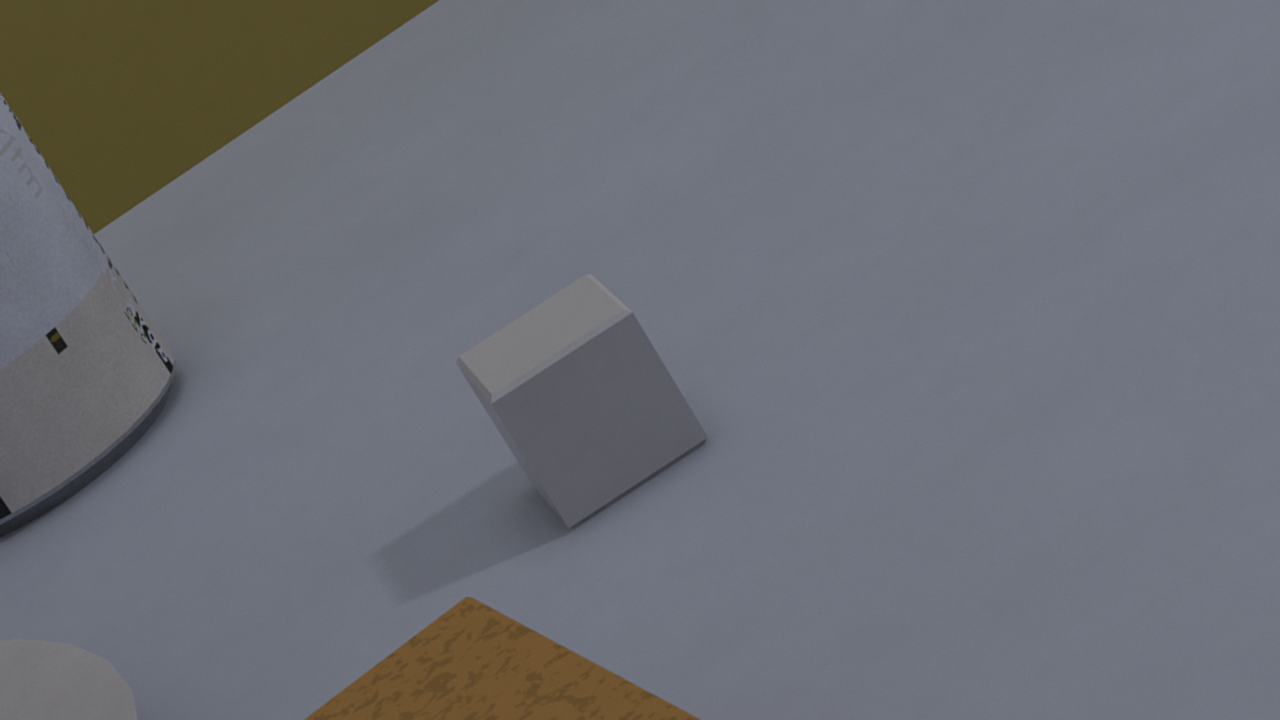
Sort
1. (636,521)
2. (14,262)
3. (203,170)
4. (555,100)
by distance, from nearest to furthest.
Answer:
(636,521) → (14,262) → (555,100) → (203,170)

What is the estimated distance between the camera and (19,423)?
2.548 ft

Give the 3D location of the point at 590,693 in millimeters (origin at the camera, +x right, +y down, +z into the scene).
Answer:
(-6, 43, 486)

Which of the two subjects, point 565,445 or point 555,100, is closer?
point 565,445

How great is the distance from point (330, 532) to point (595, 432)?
0.082m

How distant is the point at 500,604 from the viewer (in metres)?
0.623

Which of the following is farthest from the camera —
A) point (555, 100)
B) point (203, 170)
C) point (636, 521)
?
point (203, 170)

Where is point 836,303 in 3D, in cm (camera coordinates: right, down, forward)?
(3.5, -1.0, 66.0)

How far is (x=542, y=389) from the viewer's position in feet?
2.052

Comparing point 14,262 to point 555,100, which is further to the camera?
point 555,100

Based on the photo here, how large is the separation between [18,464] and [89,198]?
15.42 inches

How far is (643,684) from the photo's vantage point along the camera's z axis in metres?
0.569

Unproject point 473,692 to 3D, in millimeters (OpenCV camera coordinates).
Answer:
(-22, 45, 505)

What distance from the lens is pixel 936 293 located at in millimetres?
640

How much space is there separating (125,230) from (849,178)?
11.50 inches

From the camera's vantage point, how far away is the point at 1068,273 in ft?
2.029

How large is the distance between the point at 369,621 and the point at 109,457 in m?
0.158

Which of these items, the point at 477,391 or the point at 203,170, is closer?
the point at 477,391

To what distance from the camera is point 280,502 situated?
2.360 feet

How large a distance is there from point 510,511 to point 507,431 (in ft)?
0.100

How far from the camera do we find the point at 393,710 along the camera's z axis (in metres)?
0.513

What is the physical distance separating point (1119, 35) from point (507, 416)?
0.499 feet

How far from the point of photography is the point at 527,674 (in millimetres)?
501
